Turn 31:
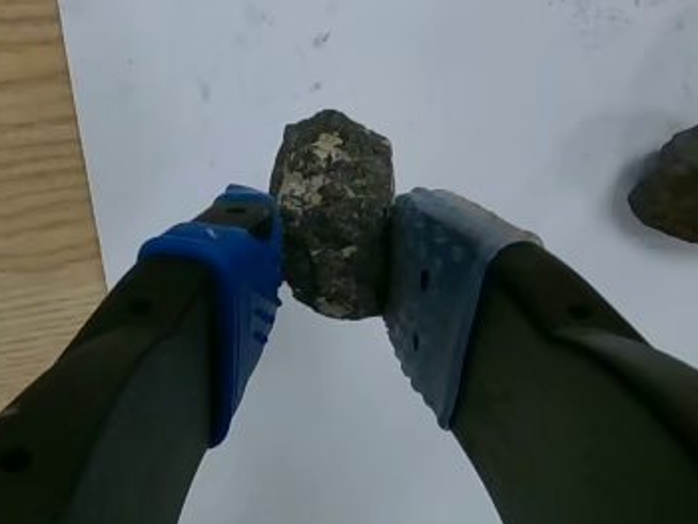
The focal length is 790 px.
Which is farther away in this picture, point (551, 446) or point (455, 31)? Point (455, 31).
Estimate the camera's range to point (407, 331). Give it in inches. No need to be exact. 6 inches.
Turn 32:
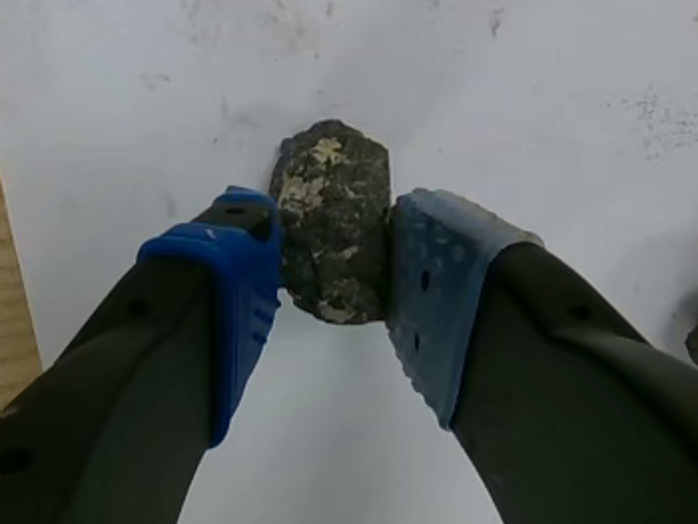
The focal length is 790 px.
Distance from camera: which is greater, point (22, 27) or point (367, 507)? Point (367, 507).
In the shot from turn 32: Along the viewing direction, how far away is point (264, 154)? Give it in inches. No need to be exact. 5 inches.
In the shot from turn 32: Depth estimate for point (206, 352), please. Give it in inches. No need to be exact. 5 inches.
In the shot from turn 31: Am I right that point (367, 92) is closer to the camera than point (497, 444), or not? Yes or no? No.
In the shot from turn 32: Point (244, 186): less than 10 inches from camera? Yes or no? Yes.
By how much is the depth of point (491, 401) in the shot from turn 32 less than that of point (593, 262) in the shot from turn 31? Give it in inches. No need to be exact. 2 inches.
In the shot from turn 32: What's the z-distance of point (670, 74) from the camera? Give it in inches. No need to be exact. 5 inches.
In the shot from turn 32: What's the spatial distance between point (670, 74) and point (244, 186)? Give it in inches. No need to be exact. 3 inches.
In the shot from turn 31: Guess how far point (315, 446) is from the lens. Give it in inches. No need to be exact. 7 inches.
